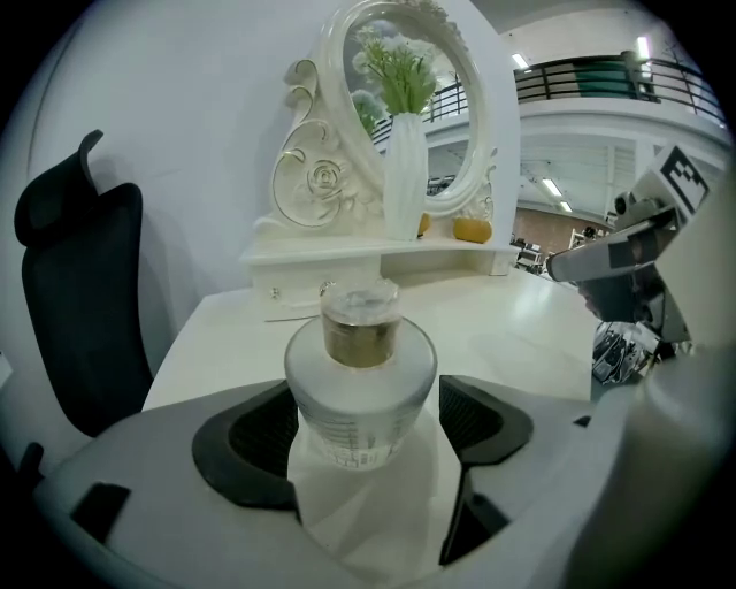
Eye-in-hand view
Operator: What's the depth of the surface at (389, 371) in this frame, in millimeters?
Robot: Around 83 mm.
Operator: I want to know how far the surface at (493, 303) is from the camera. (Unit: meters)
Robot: It's roughly 0.298 m from the lens.
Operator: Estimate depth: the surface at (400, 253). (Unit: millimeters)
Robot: 375 mm.
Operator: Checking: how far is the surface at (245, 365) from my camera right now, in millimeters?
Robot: The depth is 143 mm.
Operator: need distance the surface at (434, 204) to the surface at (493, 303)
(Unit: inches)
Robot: 10.3 in or so.
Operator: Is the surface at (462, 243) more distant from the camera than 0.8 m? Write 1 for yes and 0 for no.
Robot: 0
